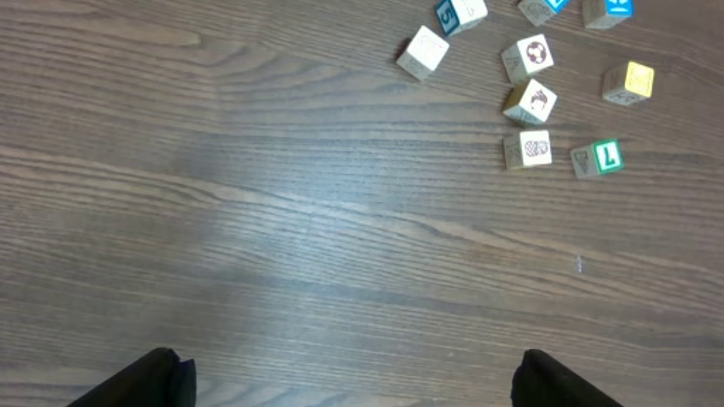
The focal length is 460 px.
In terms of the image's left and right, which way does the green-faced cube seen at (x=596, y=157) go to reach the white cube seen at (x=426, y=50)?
Left.
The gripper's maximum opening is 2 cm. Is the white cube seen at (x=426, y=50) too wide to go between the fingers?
Yes.
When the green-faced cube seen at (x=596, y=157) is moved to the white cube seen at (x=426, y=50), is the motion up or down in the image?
Up.
